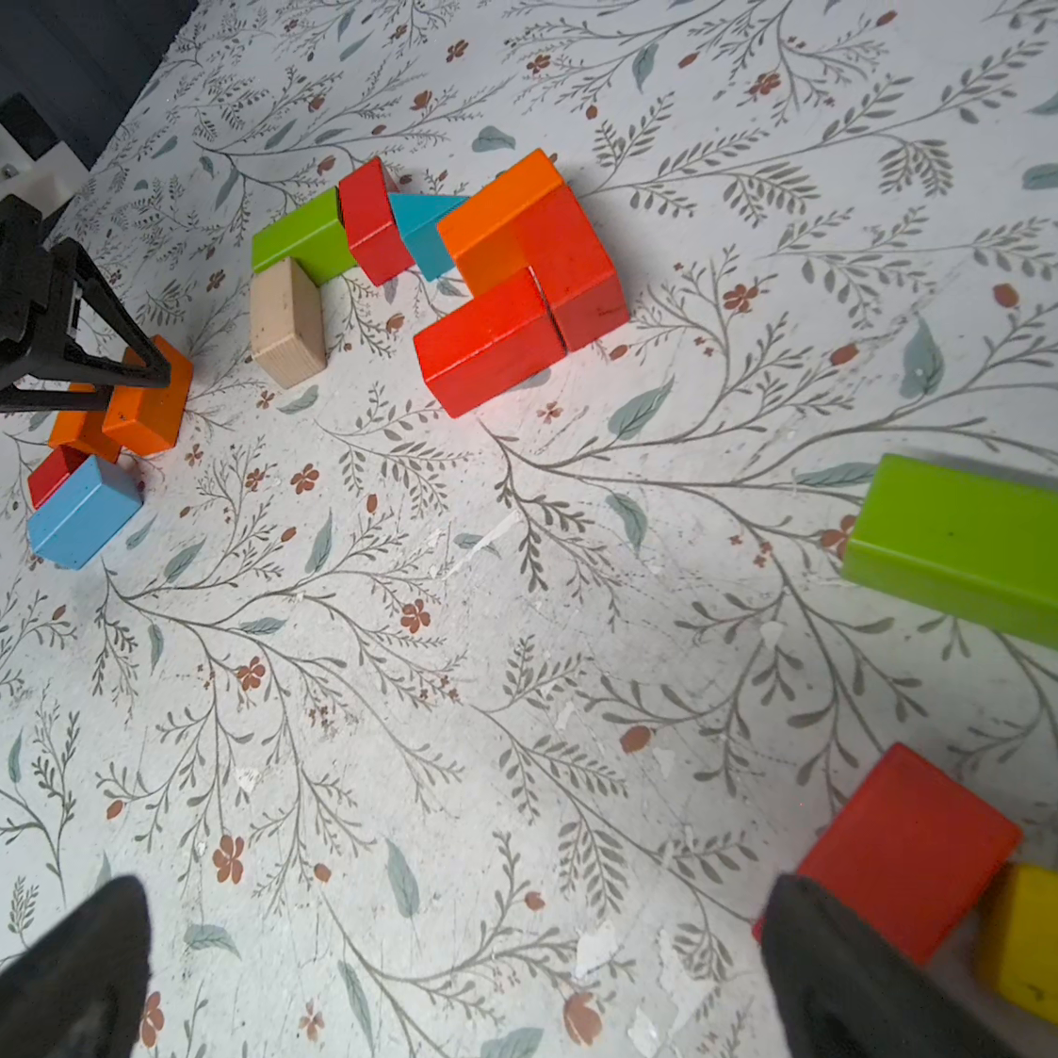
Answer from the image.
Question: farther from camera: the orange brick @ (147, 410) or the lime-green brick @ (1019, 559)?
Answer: The orange brick, it's more distant.

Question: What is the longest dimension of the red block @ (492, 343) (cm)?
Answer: 5.9 cm or so.

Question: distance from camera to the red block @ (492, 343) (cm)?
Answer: Estimated at 26.9 cm.

